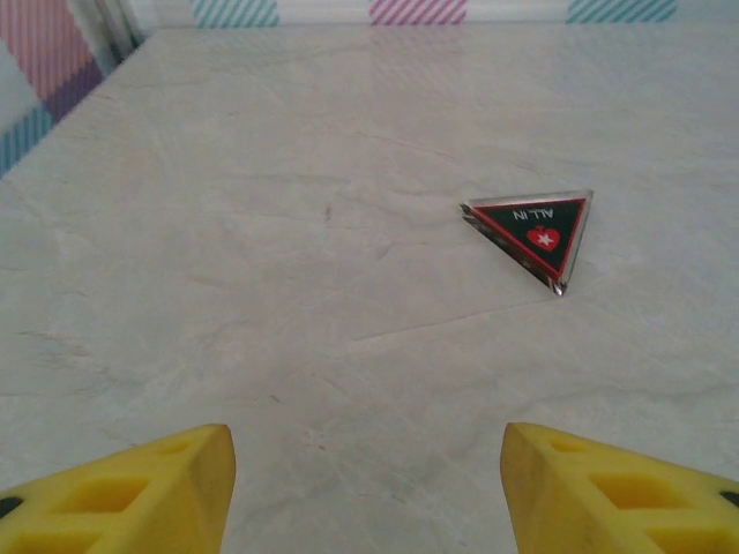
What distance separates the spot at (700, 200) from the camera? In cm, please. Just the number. 24
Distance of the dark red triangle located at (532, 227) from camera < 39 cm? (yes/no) Yes.
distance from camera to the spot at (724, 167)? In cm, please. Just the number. 25
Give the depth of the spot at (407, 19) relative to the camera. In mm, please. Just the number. 416
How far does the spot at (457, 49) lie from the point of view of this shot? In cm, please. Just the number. 37
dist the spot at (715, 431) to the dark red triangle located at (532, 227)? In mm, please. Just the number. 108
